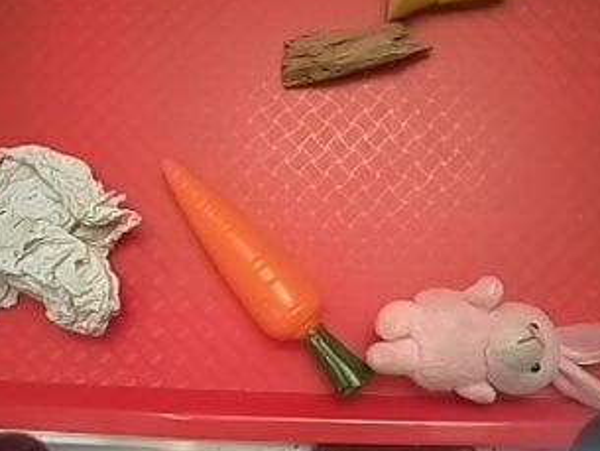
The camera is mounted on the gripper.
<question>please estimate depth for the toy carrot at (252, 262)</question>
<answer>270 mm from the camera.</answer>
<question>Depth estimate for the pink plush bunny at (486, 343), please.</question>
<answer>About 258 mm.</answer>
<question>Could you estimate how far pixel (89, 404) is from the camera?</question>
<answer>About 271 mm.</answer>
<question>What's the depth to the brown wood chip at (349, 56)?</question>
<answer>290 mm.</answer>
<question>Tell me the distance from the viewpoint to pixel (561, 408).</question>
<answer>Its depth is about 265 mm.</answer>
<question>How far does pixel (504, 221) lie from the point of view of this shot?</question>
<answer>287 mm, roughly.</answer>
